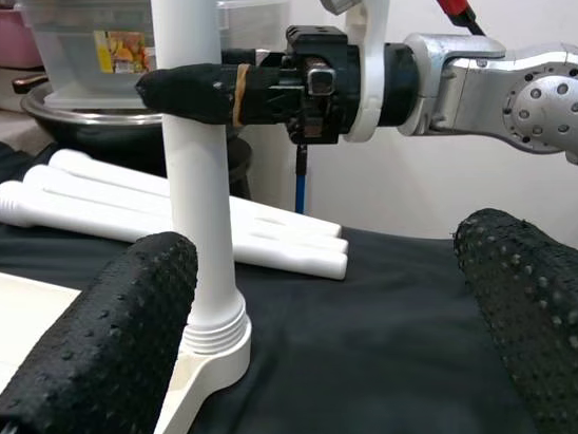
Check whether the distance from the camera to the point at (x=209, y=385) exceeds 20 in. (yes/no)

No

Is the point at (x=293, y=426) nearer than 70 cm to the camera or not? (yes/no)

Yes

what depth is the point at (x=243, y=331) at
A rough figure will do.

31 cm

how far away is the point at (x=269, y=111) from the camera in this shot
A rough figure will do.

23 cm

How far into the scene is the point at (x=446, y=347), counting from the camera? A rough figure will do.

35 cm

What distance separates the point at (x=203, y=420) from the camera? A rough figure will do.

29 cm

